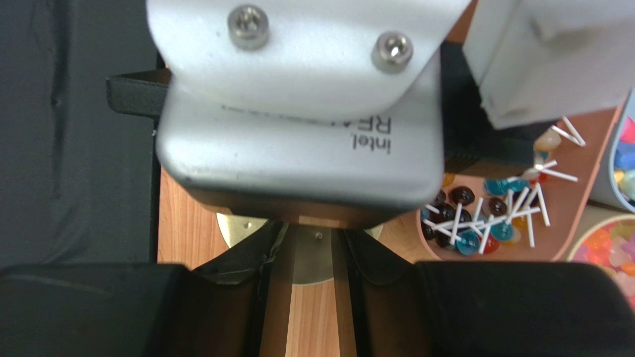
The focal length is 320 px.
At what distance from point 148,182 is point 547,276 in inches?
8.69

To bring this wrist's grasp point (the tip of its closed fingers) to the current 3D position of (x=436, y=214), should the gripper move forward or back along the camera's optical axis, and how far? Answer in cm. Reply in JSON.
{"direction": "forward", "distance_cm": 6.2}

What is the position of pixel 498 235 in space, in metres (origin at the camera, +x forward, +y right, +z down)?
(0.214, 0.124, 0.039)

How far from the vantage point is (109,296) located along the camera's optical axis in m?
0.033

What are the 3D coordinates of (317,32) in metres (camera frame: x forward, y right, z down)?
(0.042, 0.001, -0.019)

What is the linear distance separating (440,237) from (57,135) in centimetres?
25.5

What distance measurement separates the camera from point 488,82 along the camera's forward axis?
45 millimetres

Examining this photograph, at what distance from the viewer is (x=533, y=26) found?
3.6cm

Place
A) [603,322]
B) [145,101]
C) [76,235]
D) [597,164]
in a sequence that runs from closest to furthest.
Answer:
[603,322] < [145,101] < [597,164] < [76,235]

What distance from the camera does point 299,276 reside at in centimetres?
15.5

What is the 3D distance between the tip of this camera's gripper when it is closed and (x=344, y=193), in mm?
106

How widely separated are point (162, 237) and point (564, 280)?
22.7 centimetres

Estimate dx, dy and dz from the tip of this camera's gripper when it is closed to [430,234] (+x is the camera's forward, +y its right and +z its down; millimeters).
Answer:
(61, 78, 21)

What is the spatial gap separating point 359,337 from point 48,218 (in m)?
0.229

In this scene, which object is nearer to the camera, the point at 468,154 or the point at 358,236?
the point at 468,154

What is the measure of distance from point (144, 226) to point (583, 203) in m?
0.277

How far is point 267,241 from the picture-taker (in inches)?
3.89

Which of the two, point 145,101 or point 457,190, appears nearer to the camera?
point 145,101

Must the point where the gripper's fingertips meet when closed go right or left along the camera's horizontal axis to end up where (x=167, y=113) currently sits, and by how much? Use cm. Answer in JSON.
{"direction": "left", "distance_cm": 1.9}

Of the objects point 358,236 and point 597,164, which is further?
point 597,164

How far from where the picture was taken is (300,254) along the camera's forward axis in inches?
6.10

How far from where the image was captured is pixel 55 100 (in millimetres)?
195

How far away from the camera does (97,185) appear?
0.206 metres

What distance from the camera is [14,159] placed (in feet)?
0.649

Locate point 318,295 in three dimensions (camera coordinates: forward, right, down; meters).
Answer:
(0.233, 0.004, 0.086)

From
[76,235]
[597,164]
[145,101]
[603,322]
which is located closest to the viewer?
[603,322]
